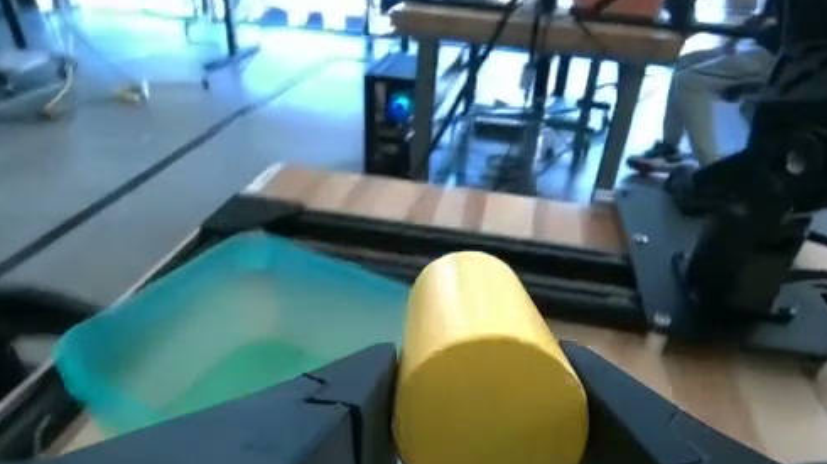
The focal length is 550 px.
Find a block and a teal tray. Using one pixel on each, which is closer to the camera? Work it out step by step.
Block: pixel (488, 382), depth ≈ 8.4 cm
Teal tray: pixel (240, 331), depth ≈ 31.5 cm
Compare the depths: 8.4 < 31.5
Closer to the camera: block
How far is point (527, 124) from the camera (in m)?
2.565
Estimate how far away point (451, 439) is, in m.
0.086
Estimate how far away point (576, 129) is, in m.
2.504
